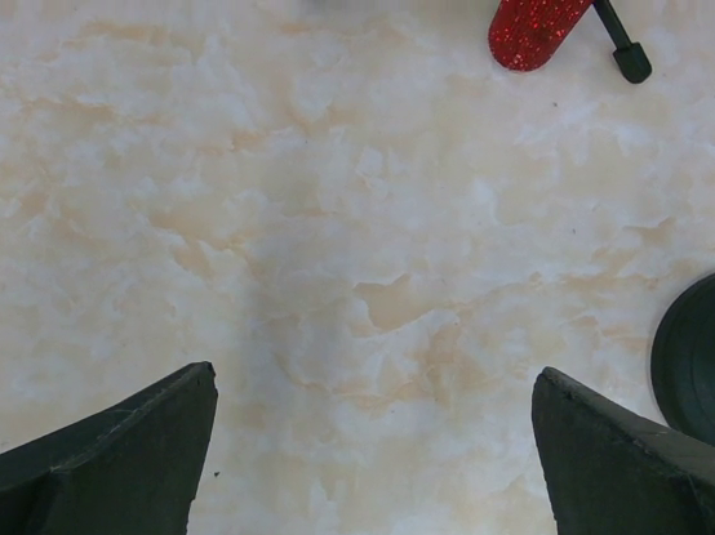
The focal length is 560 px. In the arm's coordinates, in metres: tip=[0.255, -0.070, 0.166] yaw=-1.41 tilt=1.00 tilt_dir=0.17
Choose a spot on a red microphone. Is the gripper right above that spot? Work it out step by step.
Red microphone: pixel (516, 50)
Spot straight below the gripper: (372, 381)
Gap right in the image ≈ 0.077 m
Gap up in the image ≈ 0.175 m
Image right, in the arm's axes = (cos(yaw), sin(yaw)) = (cos(-1.41), sin(-1.41)) = (0.160, -0.987)
Image up, in the arm's axes = (-sin(yaw), cos(yaw)) = (0.987, 0.160)
Move = gap right · image right + gap up · image up = 0.077 · (0.160, -0.987) + 0.175 · (0.987, 0.160) = (0.185, -0.048) m
Target = tip + move = (0.255, -0.070) + (0.185, -0.048) = (0.440, -0.118) m
Length of the move = √(0.185² + (-0.048)²) = 0.191 m
Lined up (within 0.02 m)? 0.191 ≥ 0.02, so no
